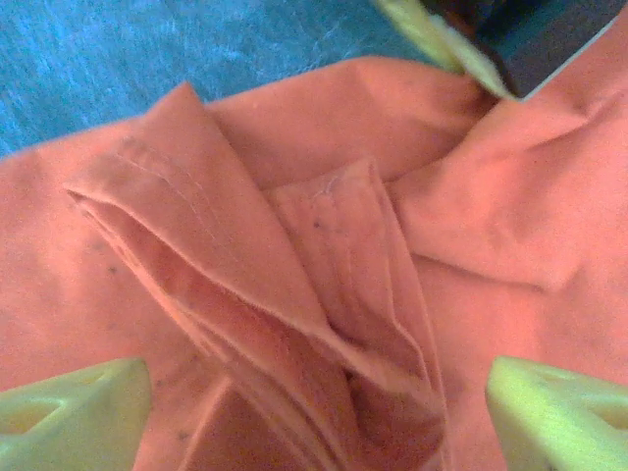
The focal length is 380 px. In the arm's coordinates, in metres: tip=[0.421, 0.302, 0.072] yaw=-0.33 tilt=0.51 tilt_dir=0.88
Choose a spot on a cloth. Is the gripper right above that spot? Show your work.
Cloth: at (319, 249)
Spot straight below the gripper: (311, 363)
Offset right in the picture ≈ 0.004 m
Offset up in the picture ≈ 0.031 m
Picture right, in the arm's axes = (cos(yaw), sin(yaw)) = (cos(-0.33), sin(-0.33)) = (0.946, -0.324)
Picture up, in the arm's axes = (-sin(yaw), cos(yaw)) = (0.324, 0.946)
Move = offset right × picture right + offset up × picture up = 0.004 × (0.946, -0.324) + 0.031 × (0.324, 0.946) = (0.014, 0.028) m
Target = tip + move = (0.421, 0.302) + (0.014, 0.028) = (0.435, 0.330) m
Distance to move = √(0.014² + 0.028²) = 0.031 m
Lined up (within 0.02 m)? 0.031 ≥ 0.02, so no
